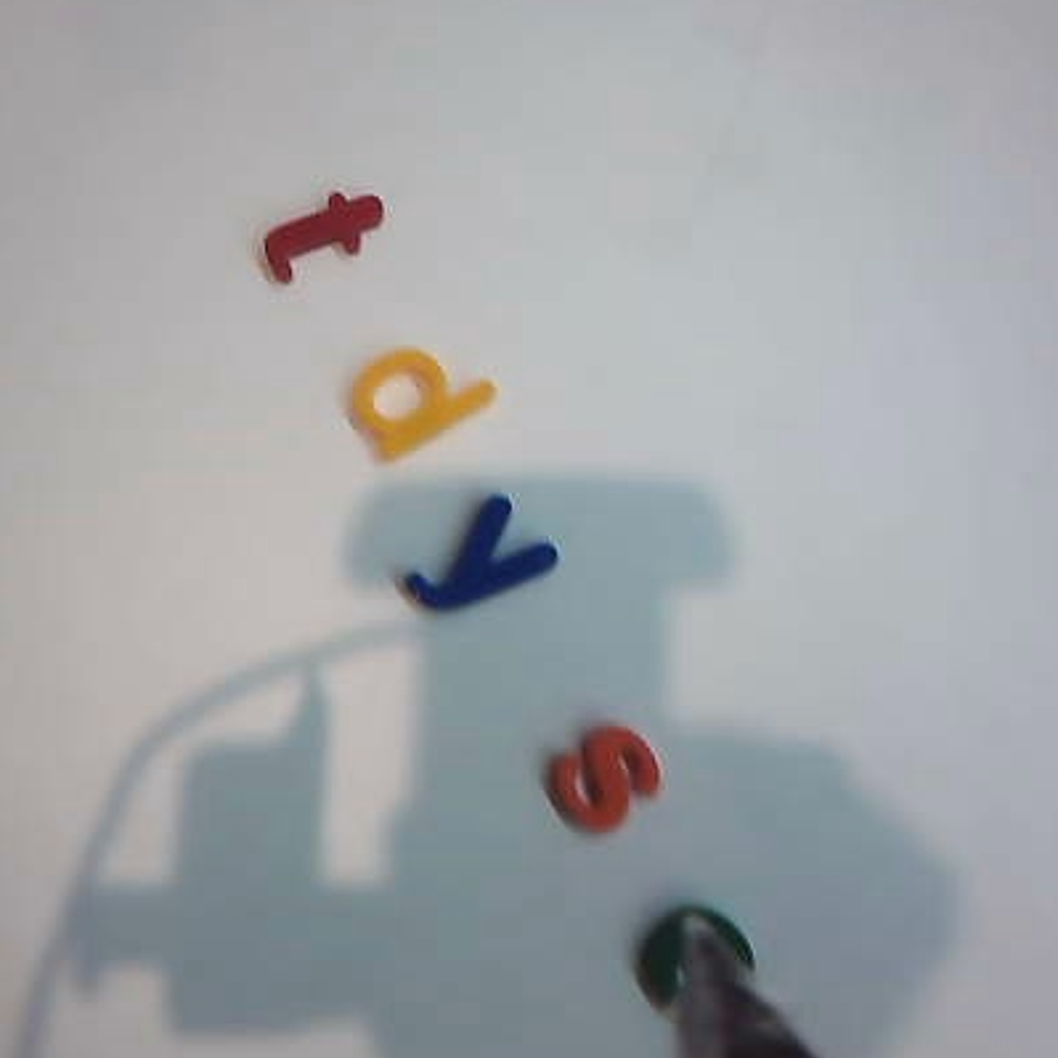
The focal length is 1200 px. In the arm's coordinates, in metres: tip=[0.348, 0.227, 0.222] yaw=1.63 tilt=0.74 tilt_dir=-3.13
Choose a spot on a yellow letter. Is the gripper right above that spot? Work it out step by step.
Yellow letter: at (438, 407)
Going straight down, the gripper lands at: (348, 800)
Gap right in the image ≈ 0.018 m
Gap up in the image ≈ 0.092 m
Image right, in the arm's axes = (cos(yaw), sin(yaw)) = (cos(1.63), sin(1.63)) = (-0.059, 0.998)
Image up, in the arm's axes = (-sin(yaw), cos(yaw)) = (-0.998, -0.059)
Move = gap right * image right + gap up * image up = 0.018 * (-0.059, 0.998) + 0.092 * (-0.998, -0.059) = (-0.093, 0.013) m
Goal = tip + move = (0.348, 0.227) + (-0.093, 0.013) = (0.255, 0.240) m
Distance to move = sqrt((-0.093)^2 + 0.013^2) = 0.094 m
Lined up (within 0.02 m)? 0.094 >= 0.02, so no
